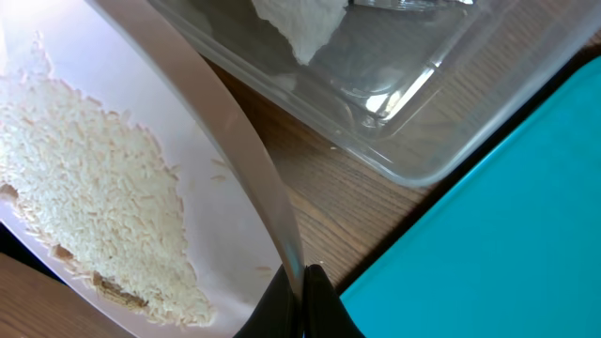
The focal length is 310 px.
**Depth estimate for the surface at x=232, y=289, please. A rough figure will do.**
14 cm

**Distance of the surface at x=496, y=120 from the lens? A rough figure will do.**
23 cm

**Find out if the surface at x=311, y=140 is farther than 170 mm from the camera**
Yes

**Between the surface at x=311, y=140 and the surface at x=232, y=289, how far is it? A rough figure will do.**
14 cm

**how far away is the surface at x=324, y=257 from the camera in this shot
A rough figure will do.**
28 cm

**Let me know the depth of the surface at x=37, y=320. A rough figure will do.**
36 cm

